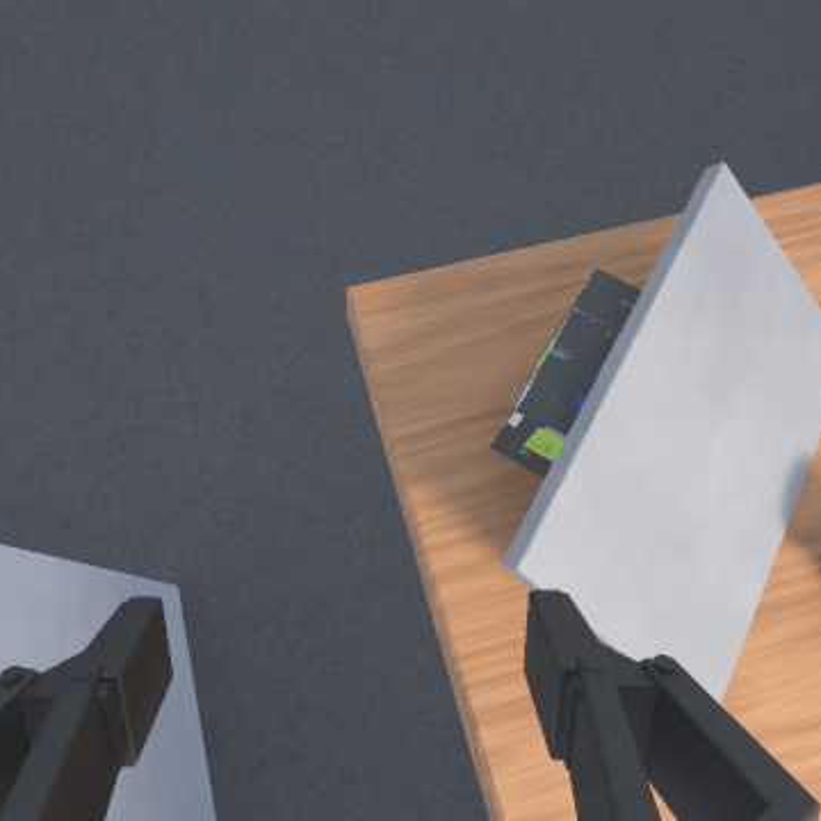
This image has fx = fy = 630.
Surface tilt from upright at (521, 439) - 0 deg
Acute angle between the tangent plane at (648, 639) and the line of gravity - 57 deg
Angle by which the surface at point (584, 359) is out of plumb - 90 deg
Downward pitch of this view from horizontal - 70 deg
